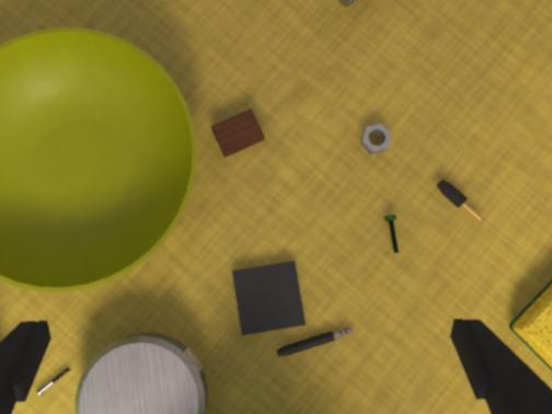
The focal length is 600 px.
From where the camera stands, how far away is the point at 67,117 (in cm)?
43.8

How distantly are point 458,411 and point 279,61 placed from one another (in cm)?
28.4

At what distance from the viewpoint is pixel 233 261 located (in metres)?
0.43

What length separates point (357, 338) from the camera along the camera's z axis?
1.415ft

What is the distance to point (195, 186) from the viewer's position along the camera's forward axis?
440mm

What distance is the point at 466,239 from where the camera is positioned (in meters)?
0.44

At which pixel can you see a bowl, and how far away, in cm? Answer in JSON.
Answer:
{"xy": [61, 160], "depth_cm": 43.4}

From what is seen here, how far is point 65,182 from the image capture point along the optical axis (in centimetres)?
43.3

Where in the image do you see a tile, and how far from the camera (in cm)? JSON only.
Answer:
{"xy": [268, 298], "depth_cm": 42.5}

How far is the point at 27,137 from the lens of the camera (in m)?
0.43

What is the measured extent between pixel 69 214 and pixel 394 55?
27.1cm

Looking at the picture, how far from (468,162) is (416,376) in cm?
16.0

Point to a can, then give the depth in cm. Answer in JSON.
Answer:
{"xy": [141, 401], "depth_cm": 38.7}

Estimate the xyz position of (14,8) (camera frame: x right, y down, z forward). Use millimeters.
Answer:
(-202, -154, 451)

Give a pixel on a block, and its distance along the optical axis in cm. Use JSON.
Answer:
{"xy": [238, 133], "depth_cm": 43.3}

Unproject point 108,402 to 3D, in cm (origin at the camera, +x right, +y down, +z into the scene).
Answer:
(-10.8, 12.6, 38.6)

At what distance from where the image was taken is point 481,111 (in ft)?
1.49

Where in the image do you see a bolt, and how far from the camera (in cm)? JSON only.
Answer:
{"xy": [392, 231], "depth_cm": 43.6}

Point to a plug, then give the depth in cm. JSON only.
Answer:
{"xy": [311, 342], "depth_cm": 42.3}
